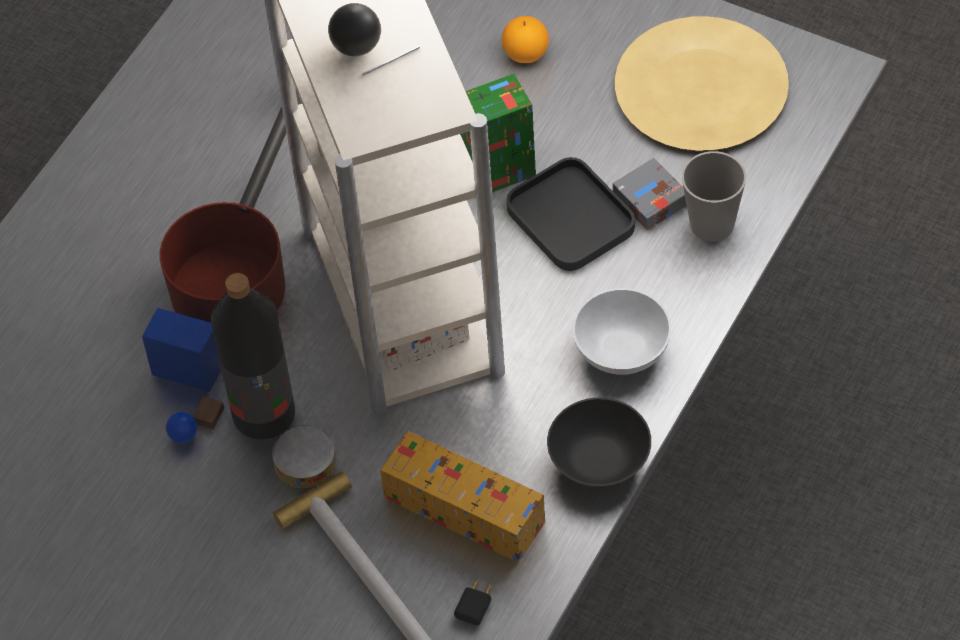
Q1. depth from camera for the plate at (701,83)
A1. 4.16 meters.

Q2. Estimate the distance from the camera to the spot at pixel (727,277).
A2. 3.96 meters.

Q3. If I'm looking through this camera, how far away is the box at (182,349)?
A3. 3.82 meters.

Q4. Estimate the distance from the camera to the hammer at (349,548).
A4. 3.71 meters.

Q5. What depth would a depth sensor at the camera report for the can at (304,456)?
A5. 3.78 meters.

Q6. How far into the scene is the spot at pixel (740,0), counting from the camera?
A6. 5.35 meters.

